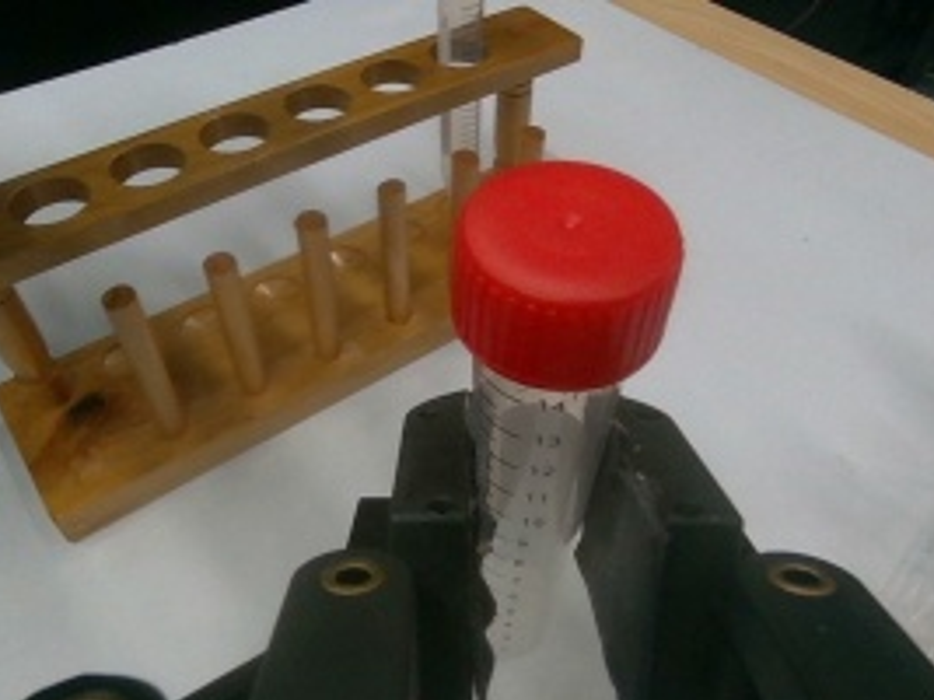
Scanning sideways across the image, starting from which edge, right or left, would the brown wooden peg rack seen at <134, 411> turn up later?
right
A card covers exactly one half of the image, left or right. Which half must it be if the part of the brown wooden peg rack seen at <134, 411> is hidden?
left
